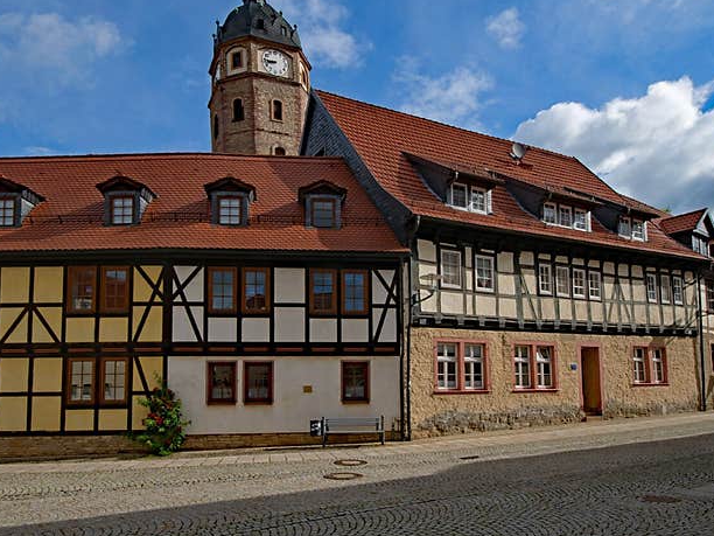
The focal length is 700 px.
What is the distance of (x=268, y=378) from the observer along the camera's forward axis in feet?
61.5

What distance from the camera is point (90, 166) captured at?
22538 millimetres

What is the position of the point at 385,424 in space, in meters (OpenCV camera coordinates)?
(0.77, 4.26, 19.14)

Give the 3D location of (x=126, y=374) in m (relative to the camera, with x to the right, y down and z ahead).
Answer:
(-6.09, 2.80, 18.29)

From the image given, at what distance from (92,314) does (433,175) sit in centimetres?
1128

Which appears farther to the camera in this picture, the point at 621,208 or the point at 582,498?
the point at 621,208

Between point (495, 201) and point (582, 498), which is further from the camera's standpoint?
point (495, 201)

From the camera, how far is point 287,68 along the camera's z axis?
39.9 meters

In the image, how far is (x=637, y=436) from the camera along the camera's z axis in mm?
19298

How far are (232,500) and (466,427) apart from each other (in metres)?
11.0

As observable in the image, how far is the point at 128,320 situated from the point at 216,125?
23.4m

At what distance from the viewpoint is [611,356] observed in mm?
24736

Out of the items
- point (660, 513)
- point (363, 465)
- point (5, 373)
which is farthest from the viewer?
point (5, 373)

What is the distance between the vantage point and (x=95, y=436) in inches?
706

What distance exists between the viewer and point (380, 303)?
19.5m

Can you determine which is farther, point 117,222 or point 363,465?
point 117,222

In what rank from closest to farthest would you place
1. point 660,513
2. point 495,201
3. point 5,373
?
point 660,513
point 5,373
point 495,201

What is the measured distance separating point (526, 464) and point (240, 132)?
28.1m

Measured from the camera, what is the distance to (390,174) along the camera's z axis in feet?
73.8

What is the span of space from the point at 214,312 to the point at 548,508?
11196mm

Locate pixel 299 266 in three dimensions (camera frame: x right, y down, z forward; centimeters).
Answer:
(-159, -3, 1925)

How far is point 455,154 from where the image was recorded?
86.1 ft

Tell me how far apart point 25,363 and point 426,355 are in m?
10.9
